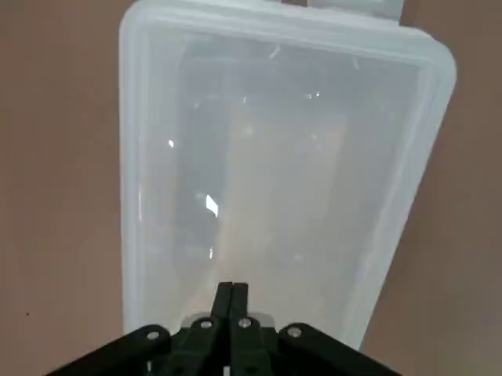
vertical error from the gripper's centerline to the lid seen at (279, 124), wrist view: 9.6 centimetres up
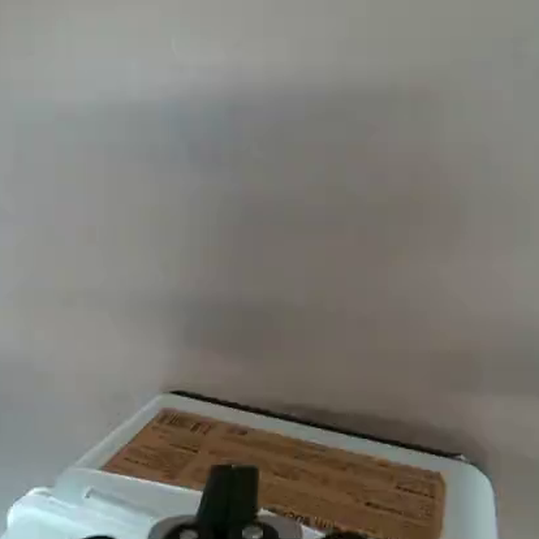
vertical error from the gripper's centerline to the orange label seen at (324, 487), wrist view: 3.5 centimetres down
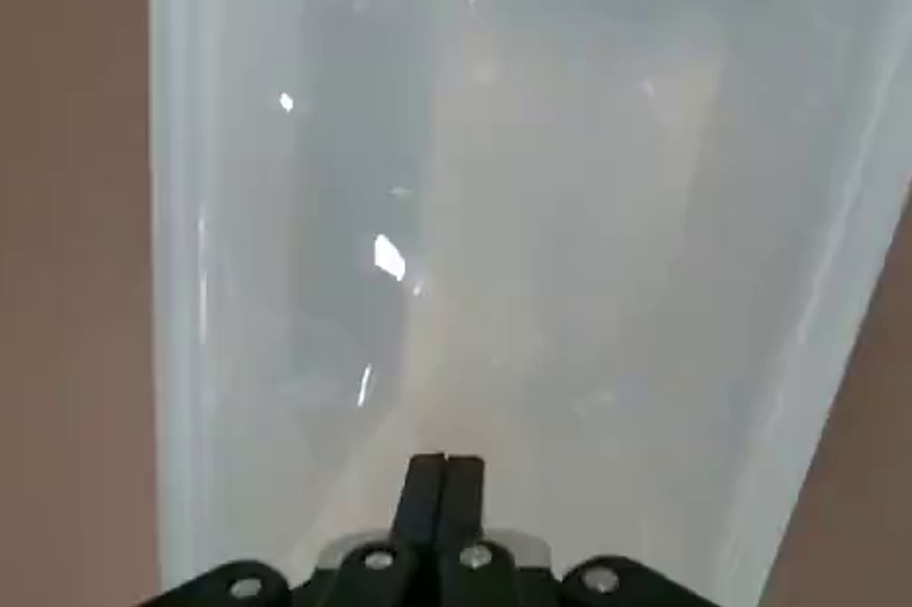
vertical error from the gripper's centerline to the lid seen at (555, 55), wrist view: 9.7 centimetres up
